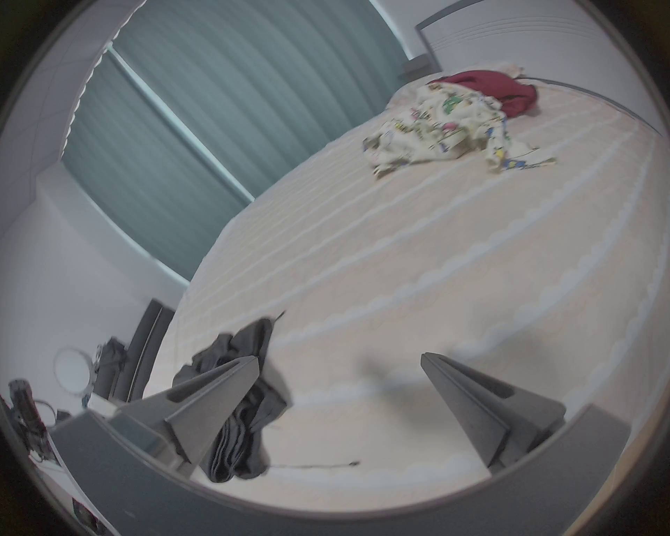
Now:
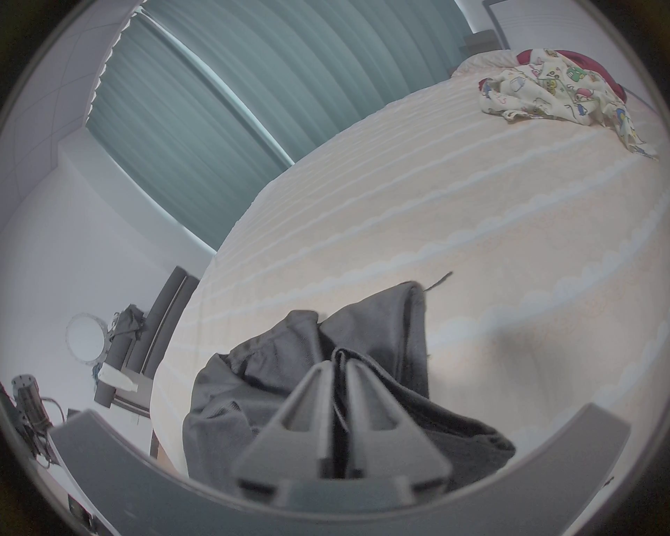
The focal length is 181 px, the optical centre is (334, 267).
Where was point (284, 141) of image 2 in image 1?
[244, 180]
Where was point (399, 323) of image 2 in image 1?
[255, 337]
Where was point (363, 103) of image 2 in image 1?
[310, 141]
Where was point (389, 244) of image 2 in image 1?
[270, 292]
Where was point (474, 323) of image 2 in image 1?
[284, 337]
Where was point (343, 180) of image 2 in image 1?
[269, 235]
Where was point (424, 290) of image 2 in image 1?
[273, 321]
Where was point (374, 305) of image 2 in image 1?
[249, 328]
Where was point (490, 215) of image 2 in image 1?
[315, 274]
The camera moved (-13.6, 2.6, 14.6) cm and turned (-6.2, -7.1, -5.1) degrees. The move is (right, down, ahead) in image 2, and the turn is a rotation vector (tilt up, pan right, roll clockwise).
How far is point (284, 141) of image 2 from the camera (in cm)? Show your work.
Same point in image 1: (244, 180)
Lens distortion: too large to triangulate
Depth ≈ 122.6 cm
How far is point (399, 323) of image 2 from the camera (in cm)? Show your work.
Same point in image 1: (255, 337)
Lens distortion: too large to triangulate
Depth ≈ 11.8 cm
